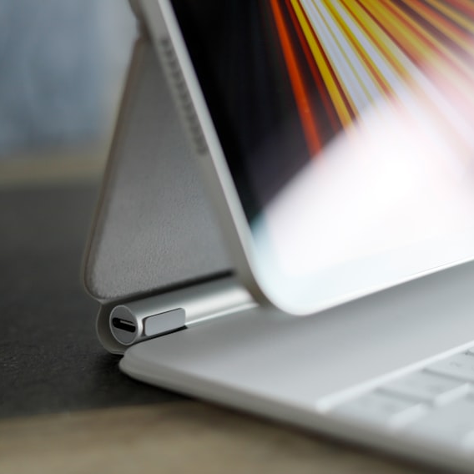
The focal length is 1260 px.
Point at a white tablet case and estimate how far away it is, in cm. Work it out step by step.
Position in the image: (151, 200)
Edges: (113, 343), (151, 45)
Size in pixels = sqrt((151 - 113)**2 + (343 - 45)**2) = 300 px
Real size ~ 8.3 cm
Distance = focal length * real size / size in pixels = 1260 * 8.3 / 300 = 34.9 cm
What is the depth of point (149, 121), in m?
0.346
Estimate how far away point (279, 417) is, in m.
0.290
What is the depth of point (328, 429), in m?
0.282
